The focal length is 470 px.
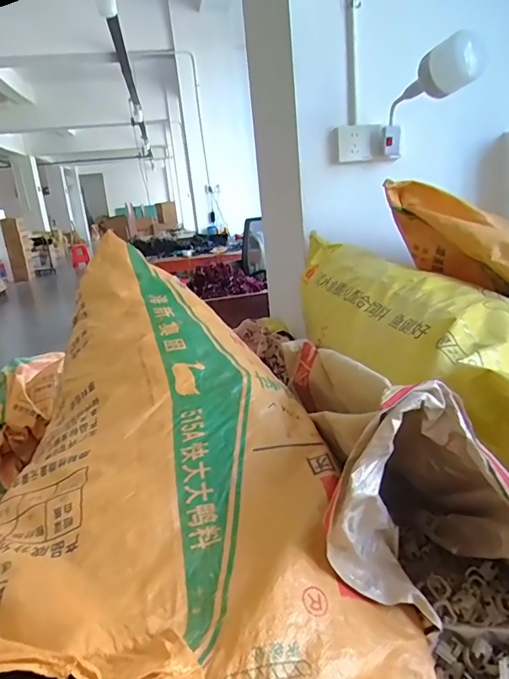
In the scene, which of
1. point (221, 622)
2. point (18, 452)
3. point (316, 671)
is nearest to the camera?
point (316, 671)

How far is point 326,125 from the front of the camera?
4.100 feet

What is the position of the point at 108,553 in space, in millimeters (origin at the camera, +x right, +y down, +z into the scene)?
(-167, 244, 542)

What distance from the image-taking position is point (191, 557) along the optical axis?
0.54m

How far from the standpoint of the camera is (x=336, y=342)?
3.160 ft

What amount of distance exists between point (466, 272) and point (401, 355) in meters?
0.36

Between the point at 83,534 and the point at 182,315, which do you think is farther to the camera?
the point at 182,315

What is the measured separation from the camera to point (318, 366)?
87.5 centimetres

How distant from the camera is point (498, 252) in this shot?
88.4 cm

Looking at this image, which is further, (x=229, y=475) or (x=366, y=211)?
(x=366, y=211)

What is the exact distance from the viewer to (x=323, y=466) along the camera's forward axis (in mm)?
639

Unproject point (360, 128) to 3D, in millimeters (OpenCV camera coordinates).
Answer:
(275, -549, 1233)

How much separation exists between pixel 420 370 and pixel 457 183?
3.368 feet

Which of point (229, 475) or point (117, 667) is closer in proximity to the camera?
point (117, 667)

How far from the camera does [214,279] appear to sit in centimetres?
223.5

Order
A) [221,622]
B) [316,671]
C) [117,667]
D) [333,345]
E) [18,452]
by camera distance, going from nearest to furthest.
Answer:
[117,667] < [316,671] < [221,622] < [333,345] < [18,452]

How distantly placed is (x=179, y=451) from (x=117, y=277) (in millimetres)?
419

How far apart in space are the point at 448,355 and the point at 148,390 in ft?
1.45

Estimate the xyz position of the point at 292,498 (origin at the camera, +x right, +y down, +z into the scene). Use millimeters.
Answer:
(47, 198, 592)

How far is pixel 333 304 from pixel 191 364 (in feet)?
1.34

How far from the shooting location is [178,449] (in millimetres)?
650

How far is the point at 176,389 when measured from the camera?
72.6cm

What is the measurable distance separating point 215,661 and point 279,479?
23.5cm
